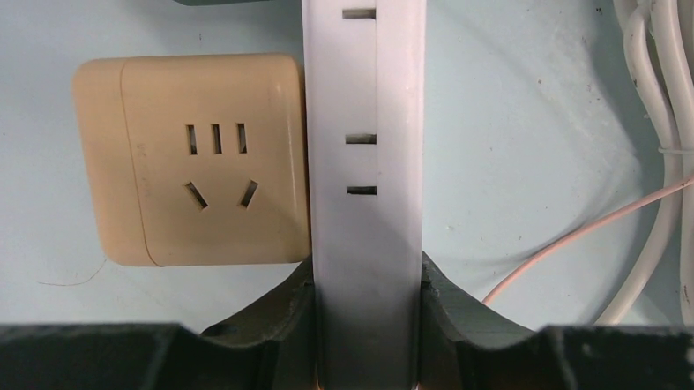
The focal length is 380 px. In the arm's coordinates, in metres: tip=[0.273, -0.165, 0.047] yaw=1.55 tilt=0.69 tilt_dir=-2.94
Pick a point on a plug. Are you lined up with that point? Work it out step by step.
Plug: pixel (190, 119)
Where the gripper would land if it went straight down: (371, 260)
Offset right in the image ~ -0.034 m
Offset up in the image ~ 0.053 m
Image right, in the arm's axes = (cos(yaw), sin(yaw)) = (cos(1.55), sin(1.55)) = (0.021, 1.000)
Image up, in the arm's axes = (-sin(yaw), cos(yaw)) = (-1.000, 0.021)
Move = offset right * image right + offset up * image up = -0.034 * (0.021, 1.000) + 0.053 * (-1.000, 0.021) = (-0.054, -0.033) m
Target = tip + move = (0.273, -0.165) + (-0.054, -0.033) = (0.219, -0.198) m
Distance to move = sqrt((-0.054)**2 + (-0.033)**2) = 0.063 m
Lined up (within 0.02 m)? 0.063 >= 0.02, so no
